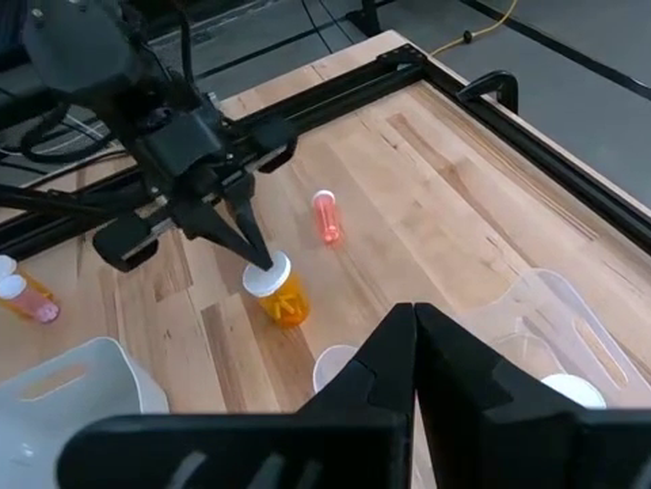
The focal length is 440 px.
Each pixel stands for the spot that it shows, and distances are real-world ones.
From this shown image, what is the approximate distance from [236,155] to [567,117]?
6.188ft

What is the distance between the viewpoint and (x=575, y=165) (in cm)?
44.8

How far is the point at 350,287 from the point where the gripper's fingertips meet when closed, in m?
0.342

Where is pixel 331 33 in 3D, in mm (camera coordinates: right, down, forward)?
(45, -1366, 2846)

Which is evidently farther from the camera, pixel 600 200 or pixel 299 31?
pixel 299 31

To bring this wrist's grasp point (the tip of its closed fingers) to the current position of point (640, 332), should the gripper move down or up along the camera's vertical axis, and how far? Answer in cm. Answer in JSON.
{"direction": "down", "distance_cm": 5.6}

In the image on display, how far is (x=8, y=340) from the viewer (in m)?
0.528

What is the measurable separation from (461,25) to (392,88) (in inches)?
90.93

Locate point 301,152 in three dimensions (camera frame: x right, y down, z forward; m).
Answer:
(-0.031, -0.127, 0.615)

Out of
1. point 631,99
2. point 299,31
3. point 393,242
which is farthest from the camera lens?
point 299,31

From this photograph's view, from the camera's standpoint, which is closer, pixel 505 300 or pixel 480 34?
pixel 505 300

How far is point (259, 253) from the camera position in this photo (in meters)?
0.392

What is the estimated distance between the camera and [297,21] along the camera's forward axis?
305.7 cm

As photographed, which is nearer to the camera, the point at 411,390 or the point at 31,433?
the point at 411,390

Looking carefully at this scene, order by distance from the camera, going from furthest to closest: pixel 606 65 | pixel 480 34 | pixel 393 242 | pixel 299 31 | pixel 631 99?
1. pixel 299 31
2. pixel 480 34
3. pixel 606 65
4. pixel 631 99
5. pixel 393 242

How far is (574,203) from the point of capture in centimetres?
43.8

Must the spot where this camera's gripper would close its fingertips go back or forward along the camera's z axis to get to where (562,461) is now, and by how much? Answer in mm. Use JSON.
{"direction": "back", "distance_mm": 72}

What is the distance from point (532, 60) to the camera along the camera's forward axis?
7.046 ft

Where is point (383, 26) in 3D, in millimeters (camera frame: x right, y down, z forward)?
(374, -1401, 2788)

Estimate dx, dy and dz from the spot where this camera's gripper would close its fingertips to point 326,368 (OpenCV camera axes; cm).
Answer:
(-2.2, 9.3, 29.1)

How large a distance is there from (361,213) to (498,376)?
0.450 m

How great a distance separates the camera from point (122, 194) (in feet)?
2.025

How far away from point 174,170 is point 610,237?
39.8cm

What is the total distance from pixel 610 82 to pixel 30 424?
235.3 centimetres

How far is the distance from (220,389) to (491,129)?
435mm

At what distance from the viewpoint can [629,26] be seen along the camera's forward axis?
213.8 centimetres

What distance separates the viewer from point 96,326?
505 mm
